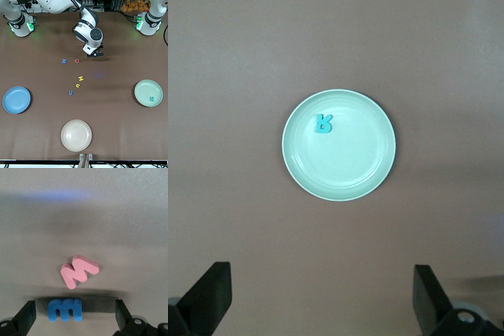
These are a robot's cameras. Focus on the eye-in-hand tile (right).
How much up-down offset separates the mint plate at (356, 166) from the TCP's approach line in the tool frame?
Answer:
Aligning the fingers with the mint plate at (356, 166), as seen in the wrist camera, takes a vertical move of 18 millimetres up.
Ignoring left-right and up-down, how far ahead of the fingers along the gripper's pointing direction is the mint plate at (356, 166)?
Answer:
Counting only the direction the gripper points, the mint plate at (356, 166) is ahead of the jaw tips by 411 millimetres.
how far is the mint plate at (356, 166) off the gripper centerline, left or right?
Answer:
The lateral shift required before the jaws line up with the mint plate at (356, 166) is 35 millimetres to the right.
